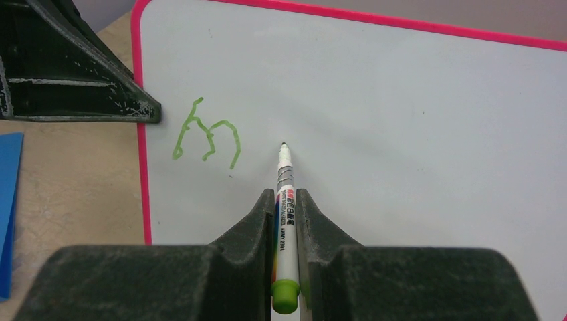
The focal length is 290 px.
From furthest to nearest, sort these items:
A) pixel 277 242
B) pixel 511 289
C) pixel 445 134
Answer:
pixel 445 134
pixel 277 242
pixel 511 289

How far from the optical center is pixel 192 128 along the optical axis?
0.214 m

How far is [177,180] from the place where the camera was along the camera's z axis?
228mm

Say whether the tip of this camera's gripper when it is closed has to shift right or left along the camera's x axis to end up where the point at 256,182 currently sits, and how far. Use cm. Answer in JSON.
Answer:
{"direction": "left", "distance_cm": 2.4}

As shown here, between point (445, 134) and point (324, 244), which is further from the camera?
point (445, 134)

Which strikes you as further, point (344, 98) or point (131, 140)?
point (131, 140)

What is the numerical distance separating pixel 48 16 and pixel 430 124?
255mm

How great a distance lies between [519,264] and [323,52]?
271 millimetres

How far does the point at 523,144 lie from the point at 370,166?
124 millimetres

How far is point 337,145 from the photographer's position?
0.732 feet

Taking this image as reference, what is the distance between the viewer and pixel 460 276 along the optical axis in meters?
0.033

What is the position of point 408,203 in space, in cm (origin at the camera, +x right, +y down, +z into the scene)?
(10.1, 3.2, 24.4)

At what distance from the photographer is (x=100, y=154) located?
401mm

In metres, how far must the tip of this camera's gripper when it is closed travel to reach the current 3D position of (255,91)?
0.091

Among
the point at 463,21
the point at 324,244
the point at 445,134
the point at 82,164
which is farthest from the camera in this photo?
the point at 463,21

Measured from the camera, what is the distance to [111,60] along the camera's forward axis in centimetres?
18.8

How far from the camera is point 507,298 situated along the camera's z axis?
31mm

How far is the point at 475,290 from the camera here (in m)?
0.032

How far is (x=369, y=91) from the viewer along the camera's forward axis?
0.209 metres

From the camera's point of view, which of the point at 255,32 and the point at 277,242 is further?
the point at 255,32

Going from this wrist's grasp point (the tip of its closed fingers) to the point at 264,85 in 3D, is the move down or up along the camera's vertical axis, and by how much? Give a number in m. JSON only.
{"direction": "up", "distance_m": 0.071}

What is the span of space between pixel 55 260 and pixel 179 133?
0.191 meters

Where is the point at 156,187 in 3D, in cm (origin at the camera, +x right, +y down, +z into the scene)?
(-10.5, 1.7, 22.9)

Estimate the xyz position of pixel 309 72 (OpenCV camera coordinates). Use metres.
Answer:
(0.014, -0.065, 0.203)

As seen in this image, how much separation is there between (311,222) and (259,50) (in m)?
0.141

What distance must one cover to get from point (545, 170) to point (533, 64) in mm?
91

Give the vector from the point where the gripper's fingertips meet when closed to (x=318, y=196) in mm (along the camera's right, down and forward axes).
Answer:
(26, 10, 89)
